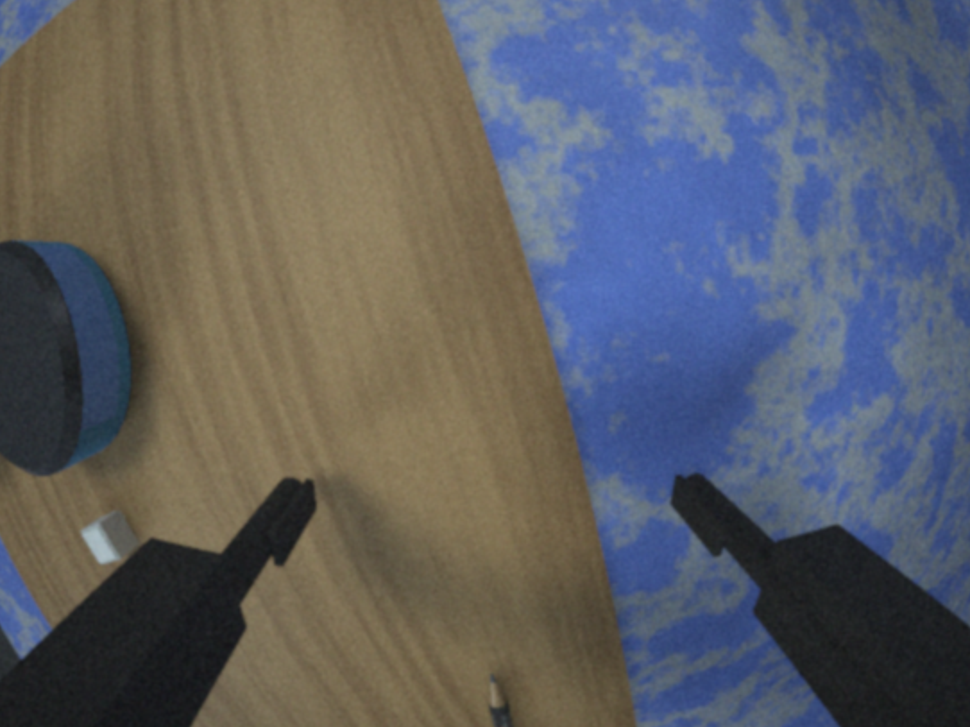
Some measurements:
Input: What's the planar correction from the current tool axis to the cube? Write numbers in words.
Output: Left fifteen centimetres, then down four centimetres.
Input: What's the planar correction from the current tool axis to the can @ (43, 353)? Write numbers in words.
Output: Left fourteen centimetres, then up four centimetres.
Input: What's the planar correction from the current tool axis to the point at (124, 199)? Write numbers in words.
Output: Left thirteen centimetres, then up nine centimetres.
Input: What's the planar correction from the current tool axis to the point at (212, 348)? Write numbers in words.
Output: Left nine centimetres, then up four centimetres.
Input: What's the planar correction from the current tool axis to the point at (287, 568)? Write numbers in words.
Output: Left seven centimetres, then down four centimetres.
